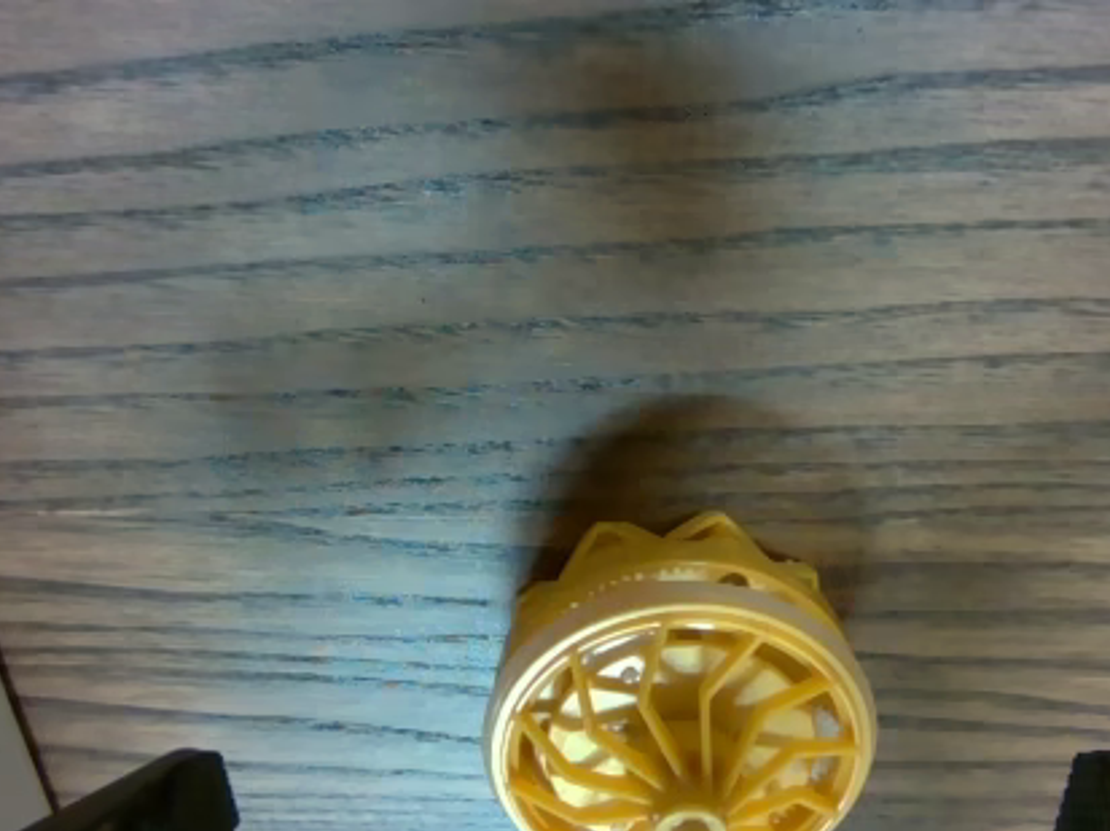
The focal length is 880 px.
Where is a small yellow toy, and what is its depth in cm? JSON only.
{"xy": [678, 722], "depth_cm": 10.9}
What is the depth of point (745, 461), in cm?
12.3
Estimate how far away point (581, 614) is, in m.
0.11
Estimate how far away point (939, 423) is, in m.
0.12
